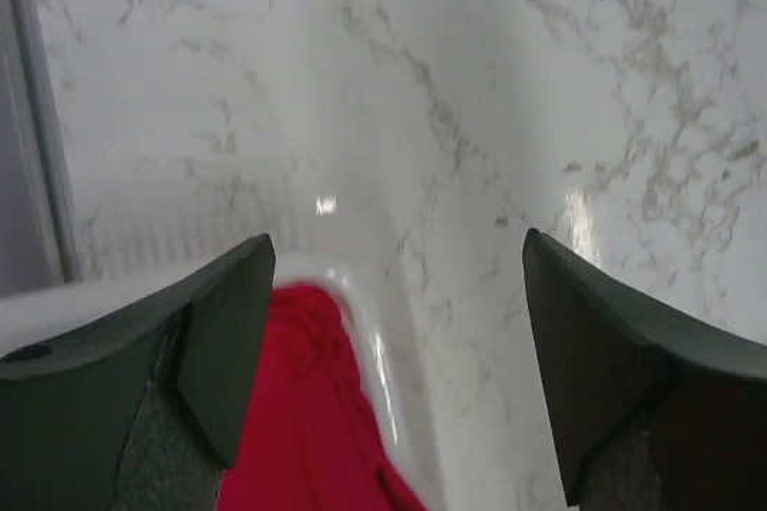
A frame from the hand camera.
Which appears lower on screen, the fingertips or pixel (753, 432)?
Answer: Pixel (753, 432).
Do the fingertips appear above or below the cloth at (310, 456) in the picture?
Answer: Above.
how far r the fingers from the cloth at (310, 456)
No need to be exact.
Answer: Around 263mm.
